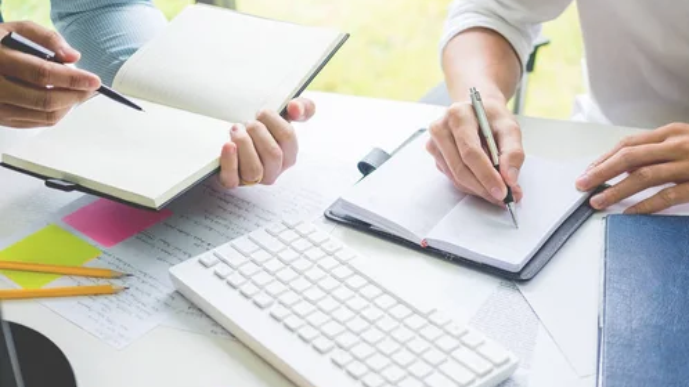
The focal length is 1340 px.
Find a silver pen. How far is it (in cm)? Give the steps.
Location: (491, 147)
Opposite edges: (472, 87), (518, 228)
Span in pixels = sqrt((518 - 472)^2 + (228 - 87)^2) = 148 px
Physical span: about 12.1 cm
Distance from the camera = focal length * physical span / span in pixels = 1340 * 12.1 / 148 = 109.6 cm
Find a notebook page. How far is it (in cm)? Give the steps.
Location: (224, 64)
Opposite edges: (116, 75), (335, 44)
Span in pixels = sqrt((335 - 116)^2 + (75 - 44)^2) = 221 px
Physical span: about 18.9 cm
Distance from the camera = focal length * physical span / span in pixels = 1340 * 18.9 / 221 = 114.6 cm
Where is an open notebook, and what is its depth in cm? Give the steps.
Location: (462, 214)
Opposite edges: (338, 201), (570, 214)
Span in pixels = sqrt((570 - 338)^2 + (214 - 201)^2) = 232 px
Physical span: about 18.2 cm
Distance from the camera = focal length * physical span / span in pixels = 1340 * 18.2 / 232 = 105.1 cm
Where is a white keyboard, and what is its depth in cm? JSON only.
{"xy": [342, 332], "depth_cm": 91.3}
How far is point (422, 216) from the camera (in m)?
1.046
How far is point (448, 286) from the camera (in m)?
0.981
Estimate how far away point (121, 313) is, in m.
0.959
